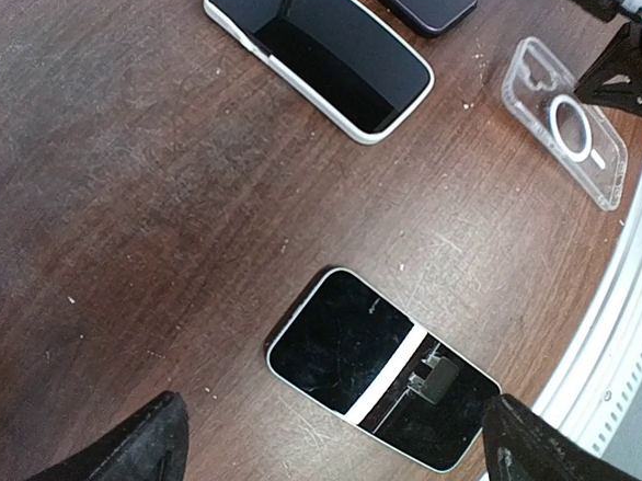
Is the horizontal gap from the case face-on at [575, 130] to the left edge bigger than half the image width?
Yes.
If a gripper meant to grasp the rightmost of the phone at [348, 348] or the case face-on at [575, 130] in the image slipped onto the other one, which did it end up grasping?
The phone.
